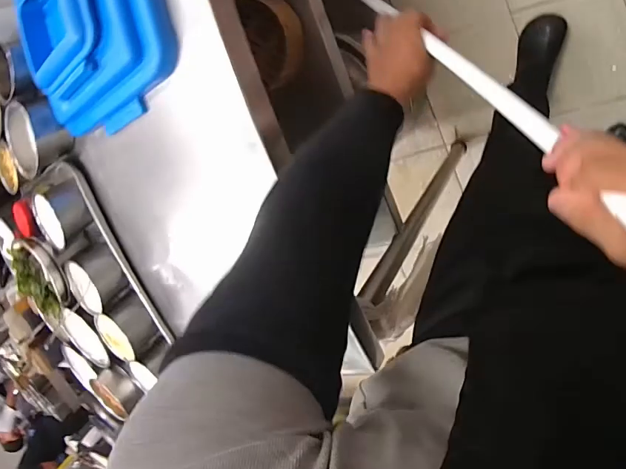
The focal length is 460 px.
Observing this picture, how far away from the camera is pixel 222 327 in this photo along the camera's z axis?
0.24 metres

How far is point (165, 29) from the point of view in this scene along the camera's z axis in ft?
1.48

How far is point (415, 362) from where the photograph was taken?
30.7cm

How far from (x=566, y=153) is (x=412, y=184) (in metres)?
1.07

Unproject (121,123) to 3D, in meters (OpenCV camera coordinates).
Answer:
(-0.268, -0.142, 0.573)

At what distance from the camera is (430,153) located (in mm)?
1305

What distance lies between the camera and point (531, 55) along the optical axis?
979 millimetres

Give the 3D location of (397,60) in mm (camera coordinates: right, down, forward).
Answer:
(89, -198, 488)

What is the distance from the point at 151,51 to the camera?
18.19 inches

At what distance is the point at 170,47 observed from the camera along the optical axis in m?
0.46

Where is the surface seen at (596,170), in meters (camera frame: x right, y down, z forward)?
(0.183, -0.042, 0.255)

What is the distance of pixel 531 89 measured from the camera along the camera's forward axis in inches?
39.15

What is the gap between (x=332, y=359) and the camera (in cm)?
25.3
